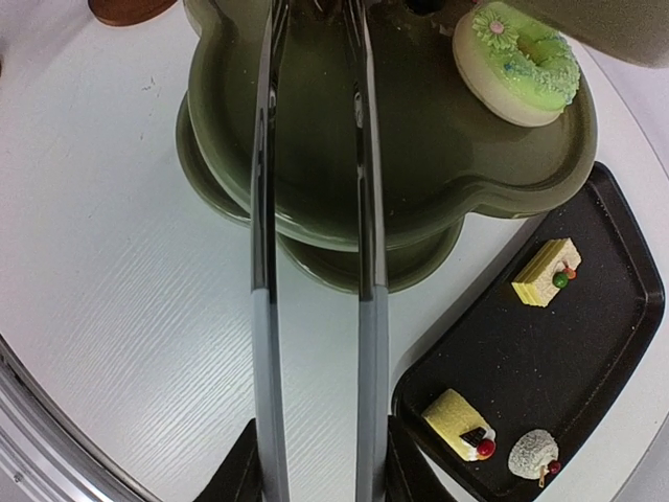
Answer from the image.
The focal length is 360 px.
I'd like to know which is nearer the camera: the dark green stand seen at (460, 167) or the black tray seen at (596, 346).
dark green stand
I'd like to know which is nearer the camera: the point at (411, 179) or the point at (576, 372).
point at (411, 179)
I'd like to know which is nearer the camera: the point at (129, 233) or the point at (316, 141).
point at (316, 141)
